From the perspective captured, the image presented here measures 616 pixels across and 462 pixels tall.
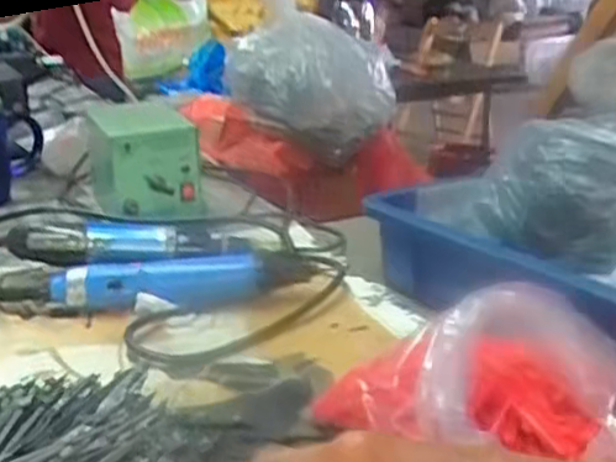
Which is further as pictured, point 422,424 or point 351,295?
point 351,295

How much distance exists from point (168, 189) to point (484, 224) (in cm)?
34.1

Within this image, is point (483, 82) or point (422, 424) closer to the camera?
point (422, 424)

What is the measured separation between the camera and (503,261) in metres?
0.630

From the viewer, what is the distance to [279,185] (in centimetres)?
104.7

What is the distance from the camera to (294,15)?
3.485ft

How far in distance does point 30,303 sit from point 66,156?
349mm

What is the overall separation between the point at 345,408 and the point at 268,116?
62.1 centimetres

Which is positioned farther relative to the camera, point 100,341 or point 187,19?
point 187,19

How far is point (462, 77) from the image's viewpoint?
2443 mm

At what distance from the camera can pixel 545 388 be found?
483 mm

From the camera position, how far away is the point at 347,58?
104.2 centimetres

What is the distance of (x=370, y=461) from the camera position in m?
0.301

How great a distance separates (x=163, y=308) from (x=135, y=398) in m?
0.163

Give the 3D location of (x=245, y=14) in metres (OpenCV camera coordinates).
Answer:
(-0.092, -0.318, 1.260)

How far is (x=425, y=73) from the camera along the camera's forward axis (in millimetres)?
2490

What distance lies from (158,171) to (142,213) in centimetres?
4.5

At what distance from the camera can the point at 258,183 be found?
3.348ft

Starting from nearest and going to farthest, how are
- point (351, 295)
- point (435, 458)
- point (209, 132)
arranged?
1. point (435, 458)
2. point (351, 295)
3. point (209, 132)

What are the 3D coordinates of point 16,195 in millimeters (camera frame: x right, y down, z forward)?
(-327, -40, 963)

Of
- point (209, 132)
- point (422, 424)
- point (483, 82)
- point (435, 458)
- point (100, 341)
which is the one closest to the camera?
point (435, 458)

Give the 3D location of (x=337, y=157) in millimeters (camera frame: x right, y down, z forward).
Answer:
(37, -91, 1067)

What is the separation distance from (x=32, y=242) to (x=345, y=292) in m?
0.261
